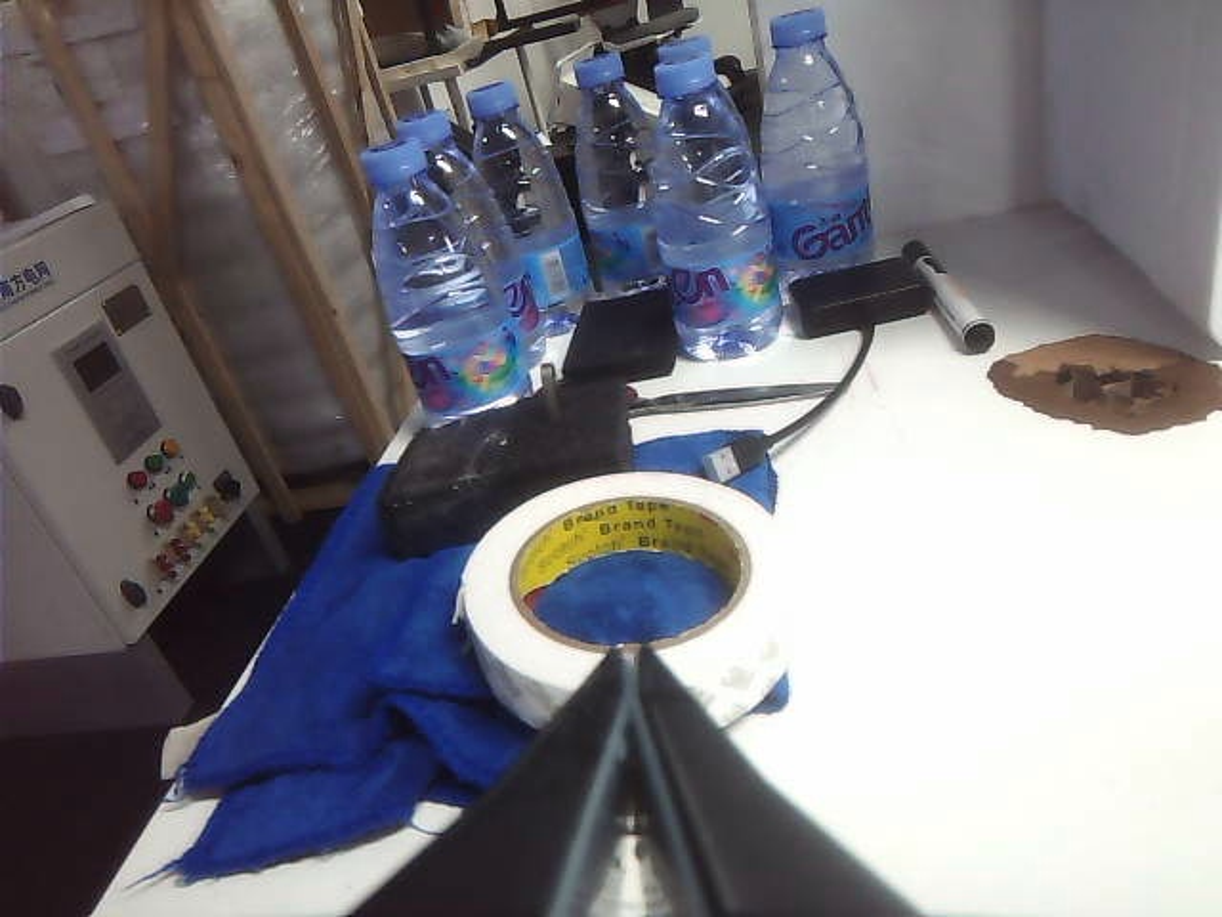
* **the tape roll located at x=728, y=660 → the bottle located at x=715, y=234 length (inches):** 11.3
* **gripper opening for the bottle located at x=715, y=234 (inches):** 2.4
* **length estimate for the bottle located at x=715, y=234 (inches):** 6.6
